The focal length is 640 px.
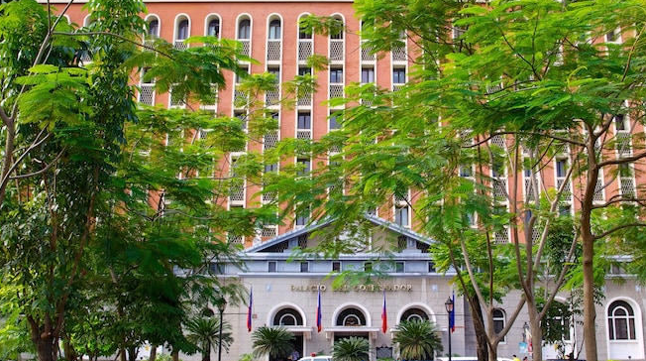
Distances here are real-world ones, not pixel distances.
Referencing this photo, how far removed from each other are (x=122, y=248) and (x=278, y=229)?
30.6 metres

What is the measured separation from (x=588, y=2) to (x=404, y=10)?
15.5ft

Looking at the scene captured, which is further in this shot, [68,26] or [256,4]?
[256,4]

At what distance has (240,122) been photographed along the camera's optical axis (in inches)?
677

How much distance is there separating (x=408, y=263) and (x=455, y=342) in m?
5.14

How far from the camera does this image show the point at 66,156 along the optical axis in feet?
30.5

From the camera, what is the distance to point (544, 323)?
22464 millimetres

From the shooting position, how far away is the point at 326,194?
9.46m

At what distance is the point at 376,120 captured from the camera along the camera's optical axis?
32.3 feet

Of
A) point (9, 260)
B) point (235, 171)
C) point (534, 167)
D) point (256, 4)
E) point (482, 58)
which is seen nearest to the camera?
point (482, 58)

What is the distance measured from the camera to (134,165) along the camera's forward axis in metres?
11.7

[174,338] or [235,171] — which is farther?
[235,171]

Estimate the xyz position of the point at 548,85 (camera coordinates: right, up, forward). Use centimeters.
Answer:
(245, 103, 691)

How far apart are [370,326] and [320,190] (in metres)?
28.4

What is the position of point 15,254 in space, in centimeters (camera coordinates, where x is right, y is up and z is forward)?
(-429, -103, 919)

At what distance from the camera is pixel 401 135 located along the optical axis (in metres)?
9.23

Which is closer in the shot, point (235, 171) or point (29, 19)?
point (29, 19)

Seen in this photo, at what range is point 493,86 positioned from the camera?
8806 mm

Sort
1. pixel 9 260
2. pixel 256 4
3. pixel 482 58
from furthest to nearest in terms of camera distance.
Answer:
pixel 256 4, pixel 9 260, pixel 482 58

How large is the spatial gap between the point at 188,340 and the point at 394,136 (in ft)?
22.8

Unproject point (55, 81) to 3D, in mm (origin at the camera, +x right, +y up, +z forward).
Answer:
(-3078, 1137, 7590)

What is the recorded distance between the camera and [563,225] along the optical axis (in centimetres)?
1655

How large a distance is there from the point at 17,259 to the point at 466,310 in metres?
30.0
